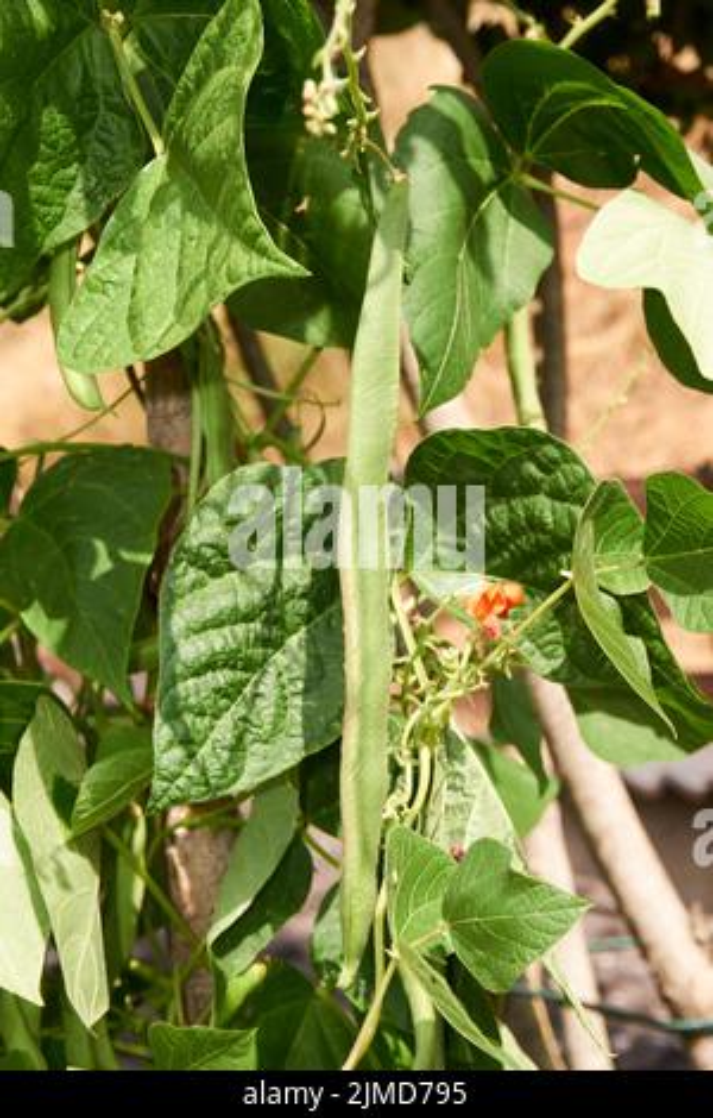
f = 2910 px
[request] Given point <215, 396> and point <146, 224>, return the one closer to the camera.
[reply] Point <146, 224> is in front.
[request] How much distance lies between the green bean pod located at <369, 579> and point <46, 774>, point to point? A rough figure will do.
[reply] 6 inches or so.
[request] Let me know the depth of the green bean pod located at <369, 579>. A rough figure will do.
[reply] Its depth is about 34 inches.
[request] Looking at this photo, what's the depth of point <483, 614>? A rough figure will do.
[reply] 36 inches, roughly.
